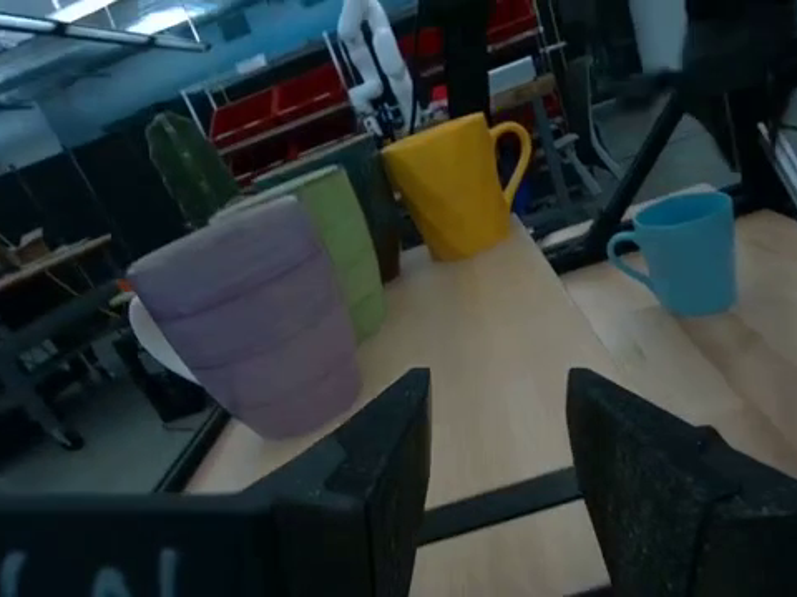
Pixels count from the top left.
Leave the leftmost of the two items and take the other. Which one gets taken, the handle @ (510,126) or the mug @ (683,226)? the mug
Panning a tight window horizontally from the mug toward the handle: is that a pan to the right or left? left
